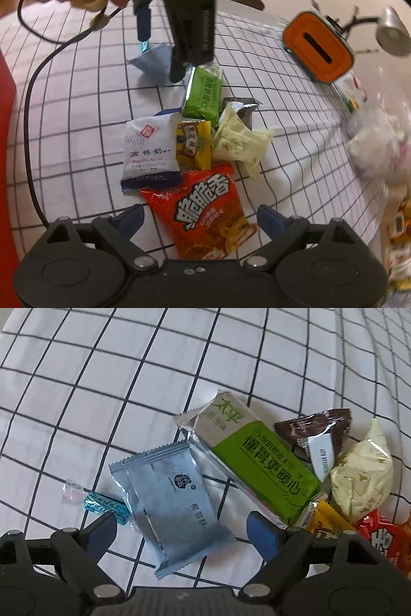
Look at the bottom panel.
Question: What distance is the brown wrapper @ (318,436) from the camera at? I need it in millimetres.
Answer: I'd say 167mm.

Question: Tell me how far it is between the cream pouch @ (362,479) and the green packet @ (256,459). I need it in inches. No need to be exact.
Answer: Straight line: 3in.

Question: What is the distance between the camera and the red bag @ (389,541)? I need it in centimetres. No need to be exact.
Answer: 15cm.

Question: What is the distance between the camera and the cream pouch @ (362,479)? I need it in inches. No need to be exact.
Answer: The depth is 6in.

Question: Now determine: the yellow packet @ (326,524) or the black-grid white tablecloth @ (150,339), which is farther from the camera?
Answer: The black-grid white tablecloth, by depth.

